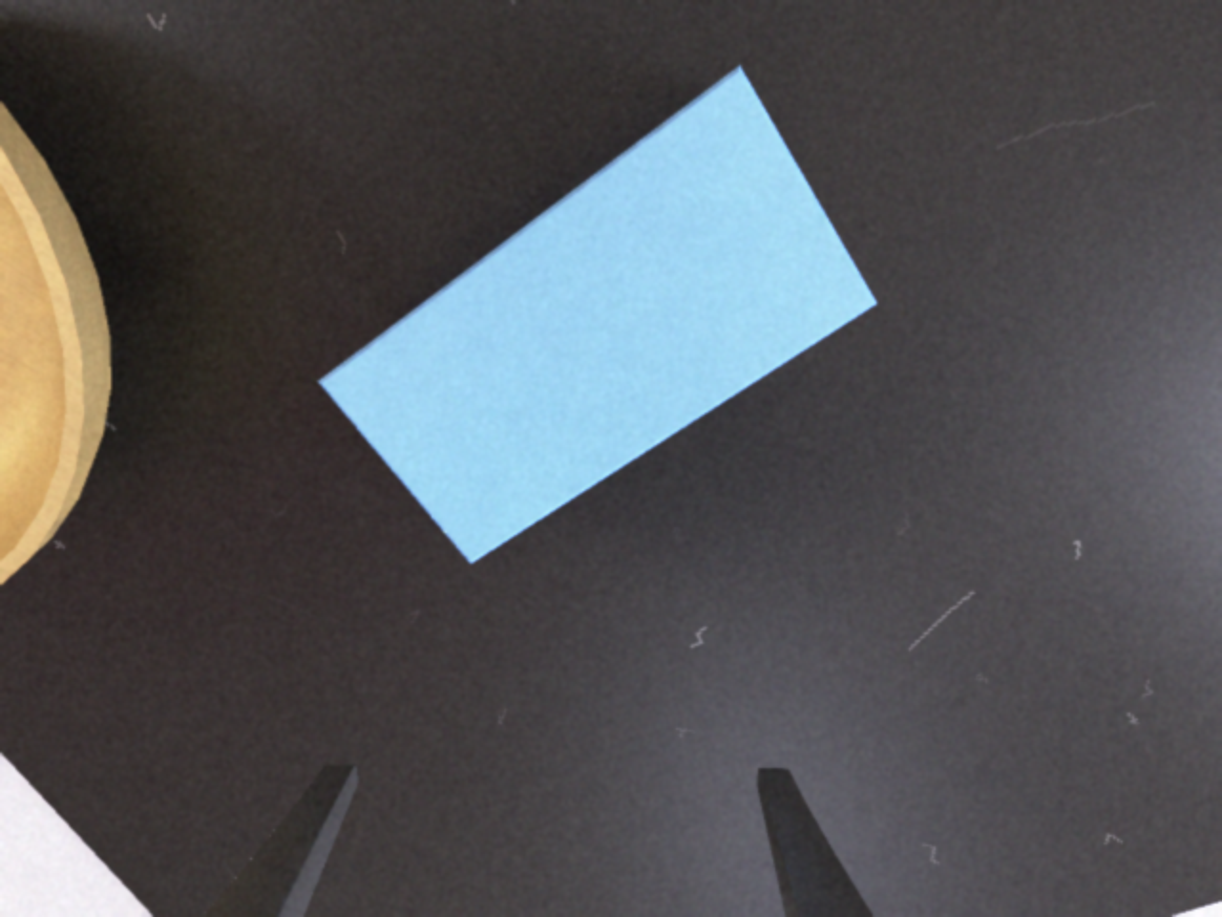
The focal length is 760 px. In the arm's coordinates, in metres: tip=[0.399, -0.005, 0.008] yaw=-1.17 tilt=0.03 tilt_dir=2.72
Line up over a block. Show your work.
Block: pixel (604, 323)
Going straight down, the gripper lands at: (578, 610)
Error right in the image ≈ 0.008 m
Error up in the image ≈ 0.075 m
Image right, in the arm's axes = (cos(yaw), sin(yaw)) = (cos(-1.17), sin(-1.17)) = (0.390, -0.921)
Image up, in the arm's axes = (-sin(yaw), cos(yaw)) = (0.921, 0.390)
Move = error right · image right + error up · image up = 0.008 · (0.390, -0.921) + 0.075 · (0.921, 0.390) = (0.072, 0.022) m
Target = tip + move = (0.399, -0.005) + (0.072, 0.022) = (0.471, 0.017) m
Distance to move = √(0.072² + 0.022²) = 0.075 m
Lined up before moving (within 0.02 m)? 0.075 ≥ 0.02, so no
